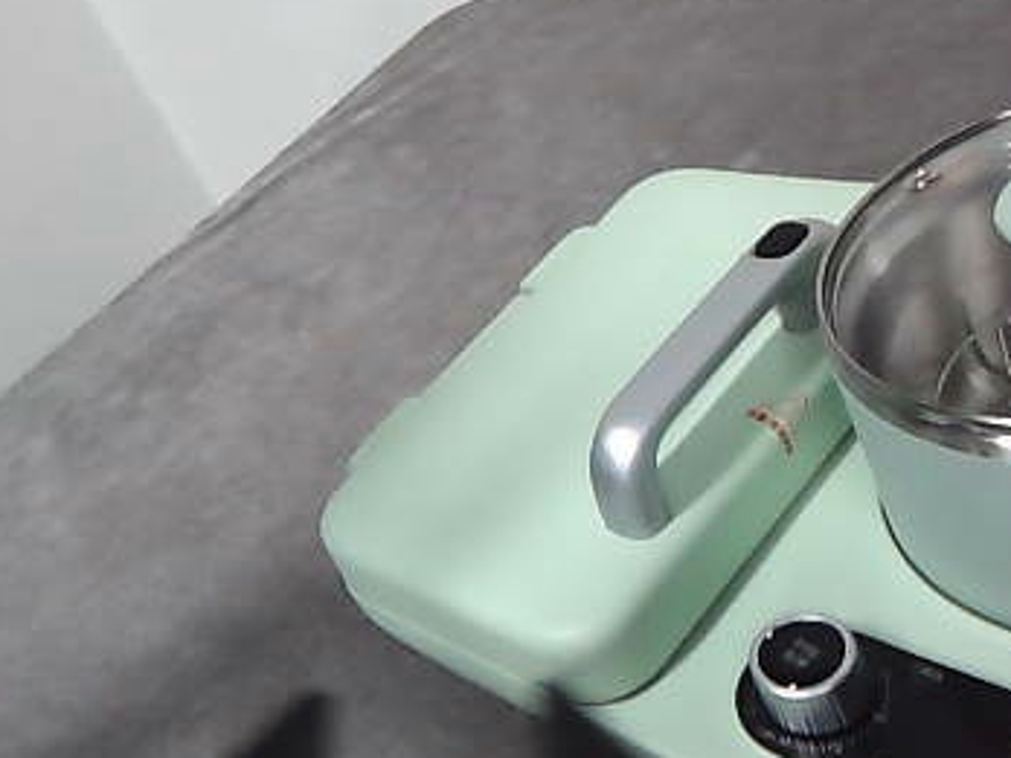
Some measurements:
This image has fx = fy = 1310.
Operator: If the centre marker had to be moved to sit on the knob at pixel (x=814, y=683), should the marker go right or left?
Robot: Right
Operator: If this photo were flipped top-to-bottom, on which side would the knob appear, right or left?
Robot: Right
